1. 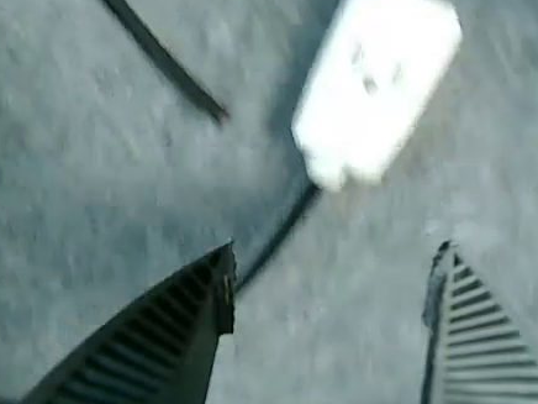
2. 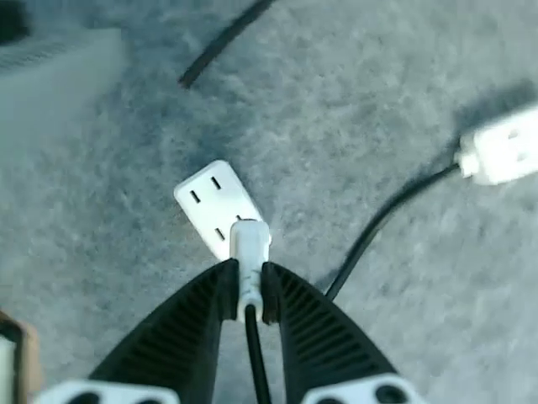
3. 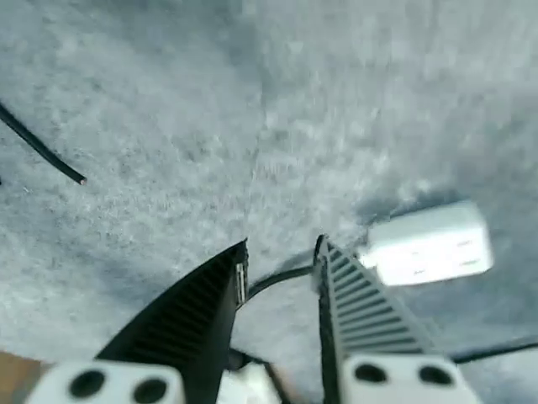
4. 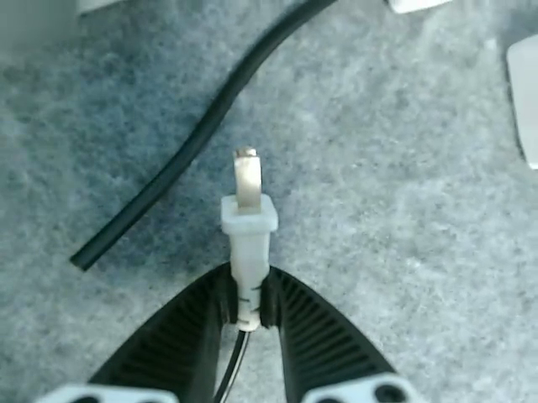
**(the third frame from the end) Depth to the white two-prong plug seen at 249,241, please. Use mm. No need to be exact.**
140

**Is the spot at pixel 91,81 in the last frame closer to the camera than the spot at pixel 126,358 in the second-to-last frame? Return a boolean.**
False

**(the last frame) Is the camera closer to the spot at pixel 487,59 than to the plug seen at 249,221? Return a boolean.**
False

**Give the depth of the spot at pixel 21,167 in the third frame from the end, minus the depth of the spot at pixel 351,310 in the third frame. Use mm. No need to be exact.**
106

